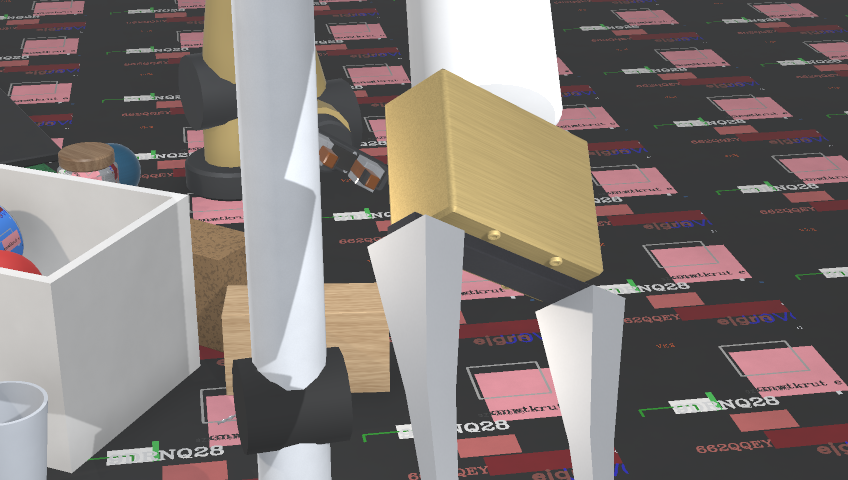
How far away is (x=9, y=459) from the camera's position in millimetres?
1133

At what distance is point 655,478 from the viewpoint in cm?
121.6

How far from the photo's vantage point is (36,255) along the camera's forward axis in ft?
4.63

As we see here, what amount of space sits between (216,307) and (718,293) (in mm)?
509

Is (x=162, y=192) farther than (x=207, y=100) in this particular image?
No

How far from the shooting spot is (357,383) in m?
1.34

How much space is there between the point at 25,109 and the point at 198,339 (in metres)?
0.79

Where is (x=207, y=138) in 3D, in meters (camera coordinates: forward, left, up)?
(1.774, 0.254, 0.119)

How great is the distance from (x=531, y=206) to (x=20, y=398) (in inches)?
28.40

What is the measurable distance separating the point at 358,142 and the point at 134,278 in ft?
1.50

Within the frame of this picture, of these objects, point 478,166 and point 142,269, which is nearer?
point 478,166

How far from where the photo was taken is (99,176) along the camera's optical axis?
1632 millimetres

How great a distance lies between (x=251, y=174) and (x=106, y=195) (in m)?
0.47

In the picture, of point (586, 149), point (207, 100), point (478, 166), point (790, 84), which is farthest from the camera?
point (790, 84)

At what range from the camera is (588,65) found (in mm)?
2267

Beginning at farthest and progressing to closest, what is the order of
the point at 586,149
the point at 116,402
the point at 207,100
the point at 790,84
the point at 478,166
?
the point at 790,84, the point at 207,100, the point at 116,402, the point at 586,149, the point at 478,166

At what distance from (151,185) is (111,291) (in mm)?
594

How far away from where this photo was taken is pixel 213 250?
1398 mm

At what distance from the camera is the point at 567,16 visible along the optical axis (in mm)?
2527

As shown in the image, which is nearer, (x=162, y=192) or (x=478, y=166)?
(x=478, y=166)

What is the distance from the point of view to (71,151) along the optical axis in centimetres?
164.7

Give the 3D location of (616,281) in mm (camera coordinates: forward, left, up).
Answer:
(1561, -199, -43)

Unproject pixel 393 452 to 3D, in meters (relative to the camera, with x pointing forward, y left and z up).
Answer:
(1.254, 0.025, -0.176)
